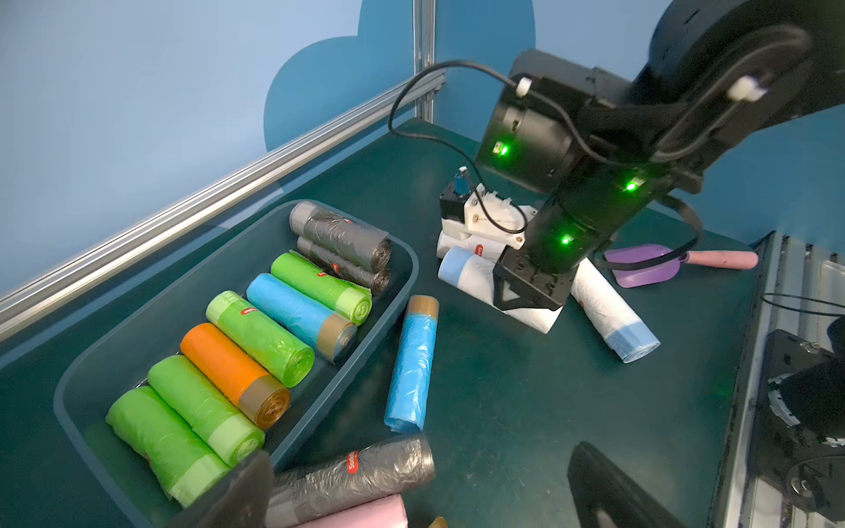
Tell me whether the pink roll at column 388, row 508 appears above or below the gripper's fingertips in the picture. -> In the picture, the pink roll at column 388, row 508 is below the gripper's fingertips.
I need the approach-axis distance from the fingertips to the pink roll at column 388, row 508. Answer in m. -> The forward offset of the pink roll at column 388, row 508 from the gripper's fingertips along the approach axis is 0.084 m.
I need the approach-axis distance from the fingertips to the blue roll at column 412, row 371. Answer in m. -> The forward offset of the blue roll at column 412, row 371 from the gripper's fingertips along the approach axis is 0.183 m.
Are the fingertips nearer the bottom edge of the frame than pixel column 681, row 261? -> Yes.
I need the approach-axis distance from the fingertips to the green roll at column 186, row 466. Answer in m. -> The forward offset of the green roll at column 186, row 466 from the gripper's fingertips along the approach axis is 0.108 m.
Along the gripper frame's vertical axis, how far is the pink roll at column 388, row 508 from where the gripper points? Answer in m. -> For the arm to point straight at the pink roll at column 388, row 508, its up/down shift in the end effector's frame is 0.188 m down.
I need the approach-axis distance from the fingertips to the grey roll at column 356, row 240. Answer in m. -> The forward offset of the grey roll at column 356, row 240 from the gripper's fingertips along the approach axis is 0.288 m.
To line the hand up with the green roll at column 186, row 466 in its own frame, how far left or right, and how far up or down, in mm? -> The in-plane displacement from the gripper axis to the green roll at column 186, row 466 amounts to 210 mm to the left and 171 mm down.
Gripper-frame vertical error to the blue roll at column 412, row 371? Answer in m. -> In the end effector's frame, the vertical correction needed to align with the blue roll at column 412, row 371 is 0.134 m down.
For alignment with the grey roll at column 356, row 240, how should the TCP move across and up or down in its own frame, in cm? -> Aligning the claw with the grey roll at column 356, row 240 in the gripper frame takes 7.4 cm to the left and 3.2 cm down.
